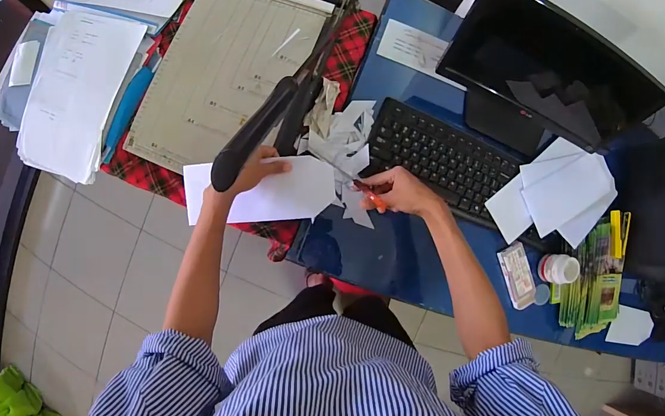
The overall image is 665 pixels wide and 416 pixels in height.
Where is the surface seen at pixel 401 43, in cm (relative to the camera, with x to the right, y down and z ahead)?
(14.1, -32.6, 66.8)

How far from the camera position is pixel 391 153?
0.631 metres

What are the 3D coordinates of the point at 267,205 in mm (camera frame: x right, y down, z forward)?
(-103, -2, 576)

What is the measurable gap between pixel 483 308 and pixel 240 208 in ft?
1.302

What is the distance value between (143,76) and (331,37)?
0.370 metres

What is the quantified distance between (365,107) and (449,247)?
12.12 inches

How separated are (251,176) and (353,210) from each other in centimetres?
19.3

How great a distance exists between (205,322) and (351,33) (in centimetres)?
58.7

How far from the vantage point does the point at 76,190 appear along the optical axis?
1310 mm

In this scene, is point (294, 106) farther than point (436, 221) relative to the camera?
Yes

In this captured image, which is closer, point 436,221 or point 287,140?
point 436,221

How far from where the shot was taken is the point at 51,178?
126.5cm

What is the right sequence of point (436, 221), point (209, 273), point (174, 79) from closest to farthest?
1. point (209, 273)
2. point (436, 221)
3. point (174, 79)

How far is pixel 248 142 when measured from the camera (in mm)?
277

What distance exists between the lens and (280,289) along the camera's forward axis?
1465 millimetres

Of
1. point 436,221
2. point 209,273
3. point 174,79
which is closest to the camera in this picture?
point 209,273

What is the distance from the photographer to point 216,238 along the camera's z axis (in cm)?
45.7

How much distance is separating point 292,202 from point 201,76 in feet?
0.944

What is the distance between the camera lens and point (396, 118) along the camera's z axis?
63.6 centimetres

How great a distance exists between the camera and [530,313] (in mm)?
654

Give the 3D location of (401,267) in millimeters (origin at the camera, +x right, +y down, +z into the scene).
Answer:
(160, 140, 839)

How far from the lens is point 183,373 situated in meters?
0.325

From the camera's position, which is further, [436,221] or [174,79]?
[174,79]
